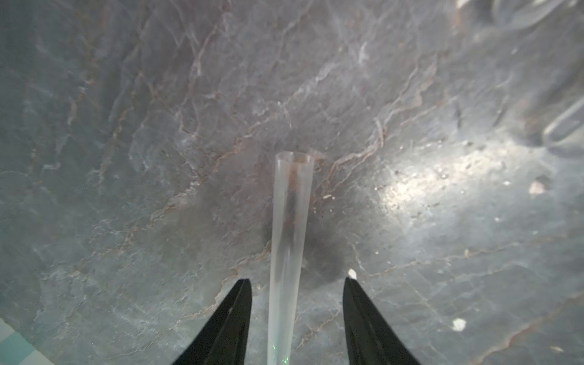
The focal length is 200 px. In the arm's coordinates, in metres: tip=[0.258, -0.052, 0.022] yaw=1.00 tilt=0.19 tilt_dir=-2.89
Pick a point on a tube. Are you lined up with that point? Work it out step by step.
Tube: at (295, 164)
Going straight down, the gripper lands at: (299, 267)
Offset right in the image ≈ -0.001 m
Offset up in the image ≈ 0.054 m
Image right, in the arm's axes = (cos(yaw), sin(yaw)) = (cos(1.00), sin(1.00)) = (0.540, 0.841)
Image up, in the arm's axes = (-sin(yaw), cos(yaw)) = (-0.841, 0.540)
Move = offset right × image right + offset up × image up = -0.001 × (0.540, 0.841) + 0.054 × (-0.841, 0.540) = (-0.046, 0.028) m
Target = tip + move = (0.258, -0.052) + (-0.046, 0.028) = (0.212, -0.024) m
Length of the move = √((-0.046)² + 0.028²) = 0.054 m
Lined up (within 0.02 m)? 0.054 ≥ 0.02, so no
